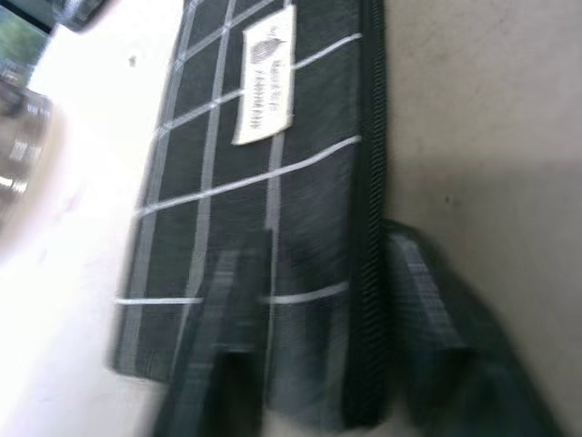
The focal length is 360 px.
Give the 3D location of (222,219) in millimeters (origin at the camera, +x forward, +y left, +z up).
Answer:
(145, 28, 0)

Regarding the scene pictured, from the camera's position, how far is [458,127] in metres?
0.098

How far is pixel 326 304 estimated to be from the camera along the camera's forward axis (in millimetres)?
94

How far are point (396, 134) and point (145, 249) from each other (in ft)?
0.435

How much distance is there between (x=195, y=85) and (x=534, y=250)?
0.175 meters

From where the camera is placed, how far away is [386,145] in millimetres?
107

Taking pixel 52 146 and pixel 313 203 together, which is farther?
pixel 52 146

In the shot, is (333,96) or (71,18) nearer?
(333,96)

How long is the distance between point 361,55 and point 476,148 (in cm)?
5.1

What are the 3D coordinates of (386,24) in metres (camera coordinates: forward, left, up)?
(0.121, -0.033, 0.067)

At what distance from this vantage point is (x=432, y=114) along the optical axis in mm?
104

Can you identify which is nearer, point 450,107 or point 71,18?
point 450,107

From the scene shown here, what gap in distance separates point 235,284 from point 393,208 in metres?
0.050

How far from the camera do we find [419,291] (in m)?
0.074

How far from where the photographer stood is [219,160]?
15.8cm

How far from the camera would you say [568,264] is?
74 millimetres

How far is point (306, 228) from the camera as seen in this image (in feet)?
0.356

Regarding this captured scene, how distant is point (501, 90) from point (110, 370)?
18.8 centimetres

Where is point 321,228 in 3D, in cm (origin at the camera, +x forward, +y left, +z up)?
(10.4, -0.9, -0.3)

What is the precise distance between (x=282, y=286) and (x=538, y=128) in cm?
7.9

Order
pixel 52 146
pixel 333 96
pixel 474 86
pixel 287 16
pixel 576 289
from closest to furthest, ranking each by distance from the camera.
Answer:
1. pixel 576 289
2. pixel 474 86
3. pixel 333 96
4. pixel 287 16
5. pixel 52 146

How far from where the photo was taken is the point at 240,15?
171 millimetres

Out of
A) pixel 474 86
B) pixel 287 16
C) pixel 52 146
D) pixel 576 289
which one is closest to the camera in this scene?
pixel 576 289
